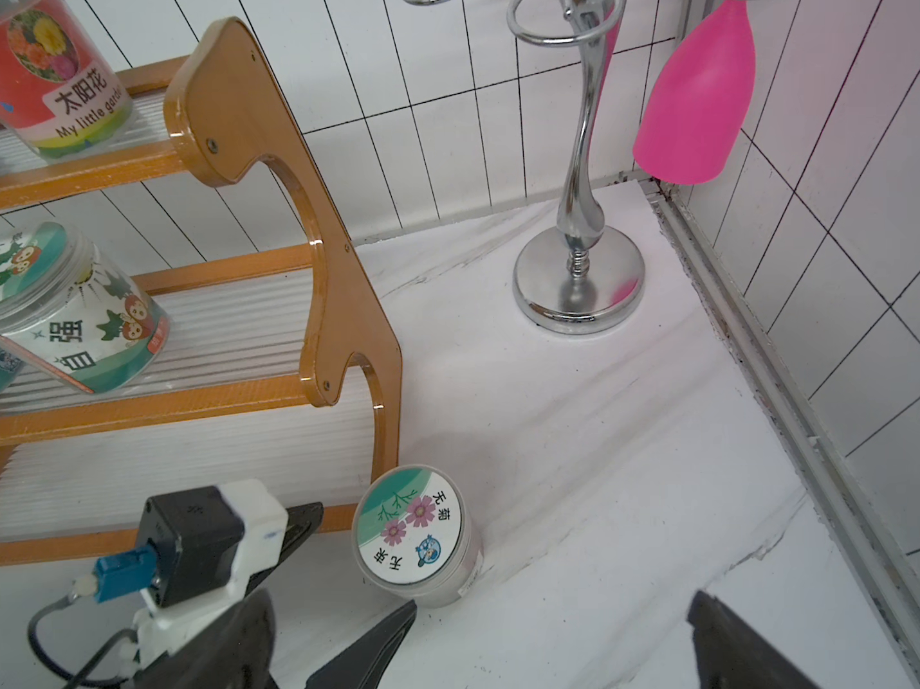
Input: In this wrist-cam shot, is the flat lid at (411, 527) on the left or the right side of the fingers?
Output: left
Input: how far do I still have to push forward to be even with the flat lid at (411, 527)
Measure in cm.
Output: 16.4 centimetres
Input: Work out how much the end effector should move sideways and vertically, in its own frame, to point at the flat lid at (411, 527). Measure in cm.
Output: left: 4.8 centimetres / down: 13.5 centimetres
